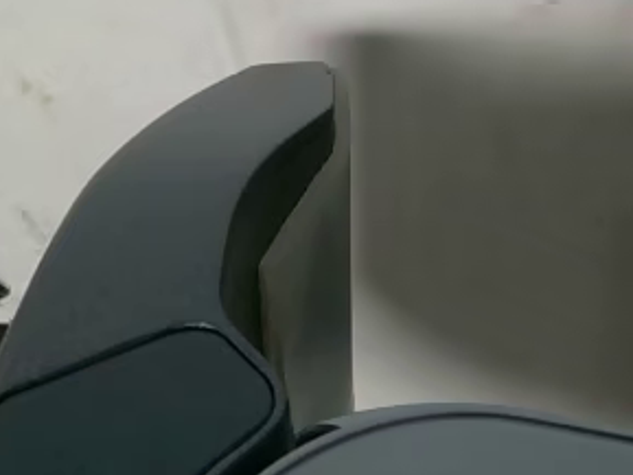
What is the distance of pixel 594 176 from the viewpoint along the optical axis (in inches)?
5.94

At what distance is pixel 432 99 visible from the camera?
15.0 cm

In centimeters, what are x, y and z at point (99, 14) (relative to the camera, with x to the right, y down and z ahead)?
(-4.1, -4.2, 15.9)

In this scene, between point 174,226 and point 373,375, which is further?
point 373,375

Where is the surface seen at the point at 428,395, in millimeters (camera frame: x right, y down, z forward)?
(26, 36, 199)

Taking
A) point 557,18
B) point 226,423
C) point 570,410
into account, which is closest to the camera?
point 226,423

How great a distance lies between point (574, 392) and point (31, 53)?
13.4 centimetres

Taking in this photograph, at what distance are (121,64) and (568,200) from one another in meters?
0.088

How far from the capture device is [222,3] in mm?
150

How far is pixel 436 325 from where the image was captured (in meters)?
0.185

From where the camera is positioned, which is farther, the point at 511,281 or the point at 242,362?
the point at 511,281

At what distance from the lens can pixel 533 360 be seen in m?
0.183

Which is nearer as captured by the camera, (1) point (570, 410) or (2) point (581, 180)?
(2) point (581, 180)

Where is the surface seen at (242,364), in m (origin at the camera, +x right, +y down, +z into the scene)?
(-0.006, 0.011, 0.073)

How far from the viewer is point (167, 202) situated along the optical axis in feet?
0.298

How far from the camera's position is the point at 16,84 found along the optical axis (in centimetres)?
17.5

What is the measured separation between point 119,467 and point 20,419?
0.035 feet

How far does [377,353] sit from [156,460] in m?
0.131

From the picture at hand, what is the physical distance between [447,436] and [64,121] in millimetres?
136

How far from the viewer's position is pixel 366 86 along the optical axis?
0.152 metres

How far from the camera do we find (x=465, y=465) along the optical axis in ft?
0.201

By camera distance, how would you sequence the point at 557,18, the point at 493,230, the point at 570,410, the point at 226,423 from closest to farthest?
1. the point at 226,423
2. the point at 557,18
3. the point at 493,230
4. the point at 570,410
